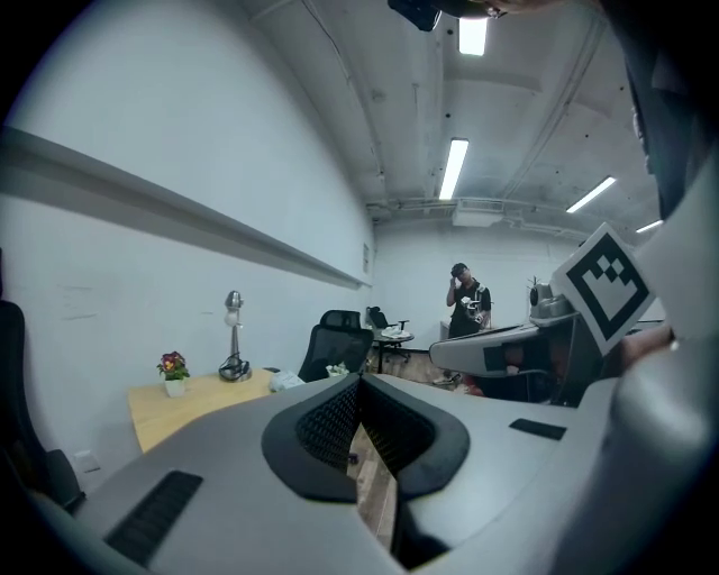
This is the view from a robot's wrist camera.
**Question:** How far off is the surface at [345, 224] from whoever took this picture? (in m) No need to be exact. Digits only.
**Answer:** 2.3

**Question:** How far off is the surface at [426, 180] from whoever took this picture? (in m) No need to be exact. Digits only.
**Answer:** 2.6

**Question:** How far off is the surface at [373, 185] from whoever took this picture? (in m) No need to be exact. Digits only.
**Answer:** 2.8

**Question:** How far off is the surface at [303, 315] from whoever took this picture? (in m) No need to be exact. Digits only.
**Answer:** 1.6

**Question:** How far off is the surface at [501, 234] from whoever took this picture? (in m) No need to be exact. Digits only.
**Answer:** 3.3

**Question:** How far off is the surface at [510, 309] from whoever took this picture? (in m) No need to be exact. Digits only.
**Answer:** 3.1

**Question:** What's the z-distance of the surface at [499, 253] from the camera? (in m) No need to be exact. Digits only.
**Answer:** 3.3

